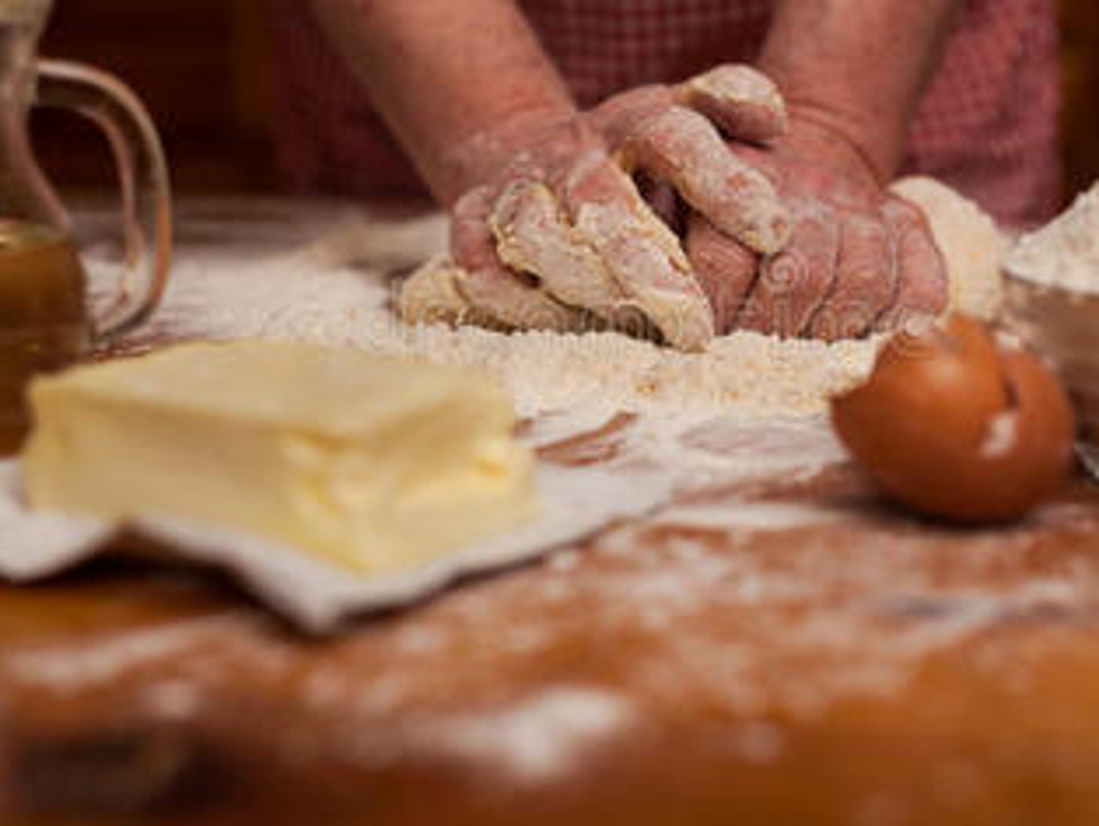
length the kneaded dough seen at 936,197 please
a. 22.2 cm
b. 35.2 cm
a.
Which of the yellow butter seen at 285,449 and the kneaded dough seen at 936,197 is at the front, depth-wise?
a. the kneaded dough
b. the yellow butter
b.
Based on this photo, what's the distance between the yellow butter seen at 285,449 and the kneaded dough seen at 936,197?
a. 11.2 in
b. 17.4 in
b.
